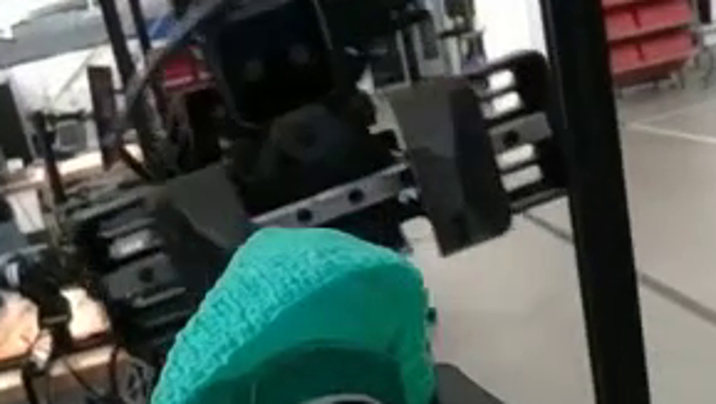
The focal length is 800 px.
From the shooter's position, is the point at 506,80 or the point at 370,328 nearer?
the point at 370,328

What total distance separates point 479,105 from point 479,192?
30 mm

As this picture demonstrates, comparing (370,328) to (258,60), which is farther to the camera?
(258,60)

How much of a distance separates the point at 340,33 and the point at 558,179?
97 mm

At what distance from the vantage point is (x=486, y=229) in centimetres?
26.7

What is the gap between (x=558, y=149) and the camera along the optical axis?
304 mm

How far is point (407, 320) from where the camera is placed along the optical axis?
0.095 meters

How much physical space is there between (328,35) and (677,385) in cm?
274.6

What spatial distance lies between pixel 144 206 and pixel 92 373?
1780 millimetres

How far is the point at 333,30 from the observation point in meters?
0.289

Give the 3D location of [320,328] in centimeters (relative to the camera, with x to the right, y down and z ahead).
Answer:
(-0.4, 1.5, 9.2)

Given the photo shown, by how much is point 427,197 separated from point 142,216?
9.9 centimetres

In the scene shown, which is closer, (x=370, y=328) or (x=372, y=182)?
(x=370, y=328)

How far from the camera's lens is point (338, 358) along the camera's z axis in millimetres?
92

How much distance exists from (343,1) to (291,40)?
0.023 metres

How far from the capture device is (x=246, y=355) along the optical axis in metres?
0.090

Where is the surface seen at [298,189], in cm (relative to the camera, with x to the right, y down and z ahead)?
(-2.1, -0.4, 28.7)

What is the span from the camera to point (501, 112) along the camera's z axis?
11.32 inches

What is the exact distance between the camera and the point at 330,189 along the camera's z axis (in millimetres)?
287

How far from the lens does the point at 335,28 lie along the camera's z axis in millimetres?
289

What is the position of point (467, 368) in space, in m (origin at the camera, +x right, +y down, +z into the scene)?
(0.433, 0.666, 3.185)
